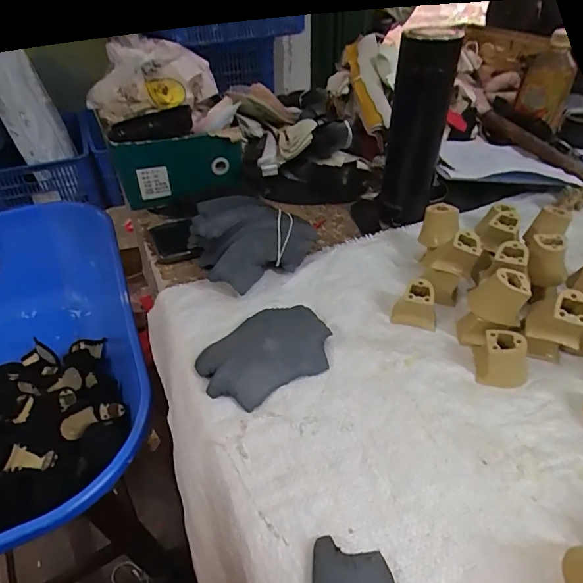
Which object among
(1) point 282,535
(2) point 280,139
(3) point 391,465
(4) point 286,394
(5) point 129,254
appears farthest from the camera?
(5) point 129,254

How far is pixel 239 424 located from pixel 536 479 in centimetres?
22.6

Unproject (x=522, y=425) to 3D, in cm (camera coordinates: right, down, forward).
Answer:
(18.7, 10.9, 35.1)

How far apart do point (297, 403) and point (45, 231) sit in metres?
0.673

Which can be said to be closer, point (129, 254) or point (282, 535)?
point (282, 535)

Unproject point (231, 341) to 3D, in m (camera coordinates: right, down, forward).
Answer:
(-0.056, 0.047, 0.406)

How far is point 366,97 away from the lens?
0.691 m

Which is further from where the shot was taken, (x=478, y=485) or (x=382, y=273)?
(x=382, y=273)

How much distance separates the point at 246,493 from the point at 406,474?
0.118 metres

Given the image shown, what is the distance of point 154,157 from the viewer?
1.827 ft

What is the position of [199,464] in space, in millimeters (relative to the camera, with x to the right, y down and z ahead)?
(-72, 135, 337)

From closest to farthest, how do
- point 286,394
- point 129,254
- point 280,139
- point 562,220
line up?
point 286,394, point 562,220, point 280,139, point 129,254

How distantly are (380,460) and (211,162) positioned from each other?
476 millimetres

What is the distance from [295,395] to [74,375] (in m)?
0.389

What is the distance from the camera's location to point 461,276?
0.458 metres

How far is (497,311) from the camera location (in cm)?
39.6

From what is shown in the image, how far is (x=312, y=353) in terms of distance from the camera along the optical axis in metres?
0.400

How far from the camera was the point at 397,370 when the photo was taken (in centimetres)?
39.6

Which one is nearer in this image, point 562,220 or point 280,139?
point 562,220

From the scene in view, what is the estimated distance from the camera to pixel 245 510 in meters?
0.300

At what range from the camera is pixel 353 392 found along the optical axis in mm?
378

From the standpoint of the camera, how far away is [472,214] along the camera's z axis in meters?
0.601

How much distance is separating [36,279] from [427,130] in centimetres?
73.2
